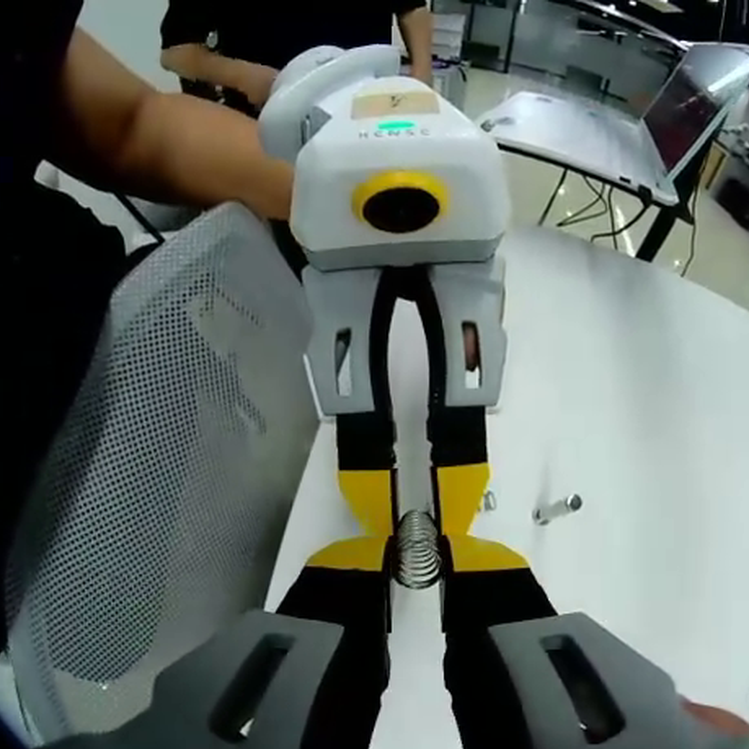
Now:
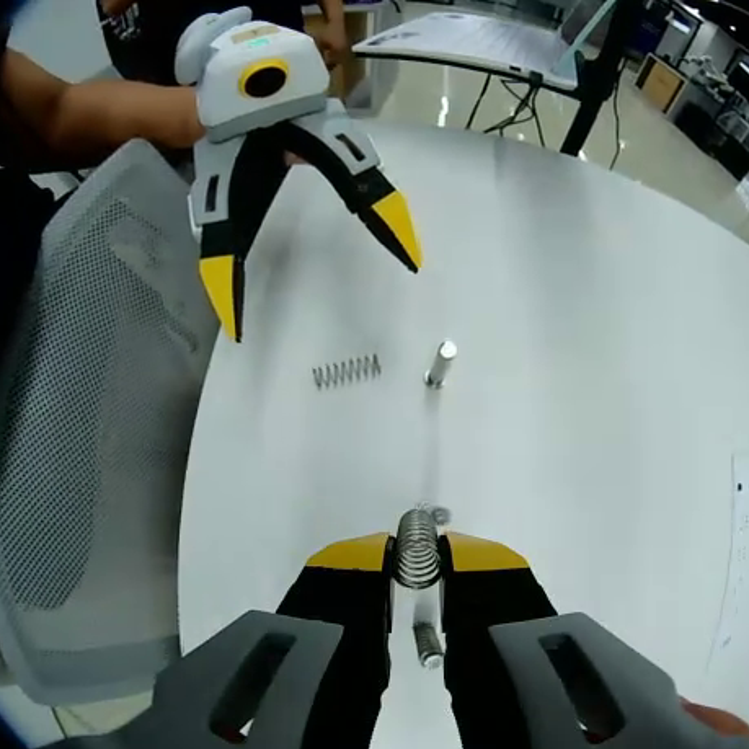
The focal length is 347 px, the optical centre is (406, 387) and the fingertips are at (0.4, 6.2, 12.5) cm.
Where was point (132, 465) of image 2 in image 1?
[203, 558]
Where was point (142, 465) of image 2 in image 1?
[213, 558]
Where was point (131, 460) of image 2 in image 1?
[201, 553]
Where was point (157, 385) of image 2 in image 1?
[235, 478]
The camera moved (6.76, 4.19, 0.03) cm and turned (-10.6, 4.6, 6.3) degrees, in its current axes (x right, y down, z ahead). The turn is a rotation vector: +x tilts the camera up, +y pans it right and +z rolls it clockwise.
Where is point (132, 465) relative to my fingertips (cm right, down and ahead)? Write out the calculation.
In image 1: (203, 558)
Lens distortion: too large to triangulate
Depth ≈ 20.9 cm
Right of the camera ≈ -22.0 cm
Down from the camera ≈ 6.3 cm
Offset = (right, down, depth) - fingertips = (-22.0, 6.3, 20.9) - (0.4, 6.2, 12.5) = (-22.4, 0.1, 8.4) cm
Is that point where the fingertips would close? no
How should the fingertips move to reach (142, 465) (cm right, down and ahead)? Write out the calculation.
In image 1: (213, 558)
Lens distortion: too large to triangulate
Depth ≈ 21.8 cm
Right of the camera ≈ -21.6 cm
Down from the camera ≈ 6.4 cm
Offset = (right, down, depth) - fingertips = (-21.6, 6.4, 21.8) - (0.4, 6.2, 12.5) = (-22.0, 0.2, 9.3) cm
Is that point where the fingertips would close? no
